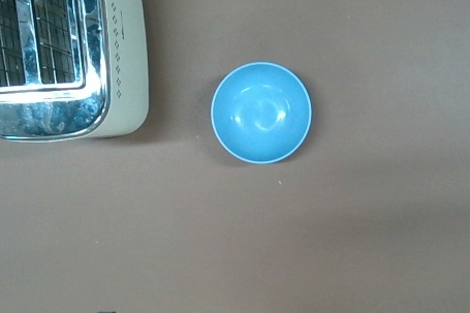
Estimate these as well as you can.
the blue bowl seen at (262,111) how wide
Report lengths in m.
roughly 0.138 m

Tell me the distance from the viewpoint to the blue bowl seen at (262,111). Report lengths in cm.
Close to 57.0 cm.

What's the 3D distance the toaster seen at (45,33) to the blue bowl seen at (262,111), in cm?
Around 28.0 cm, point to point.

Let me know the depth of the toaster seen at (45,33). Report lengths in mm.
Maybe 424 mm.

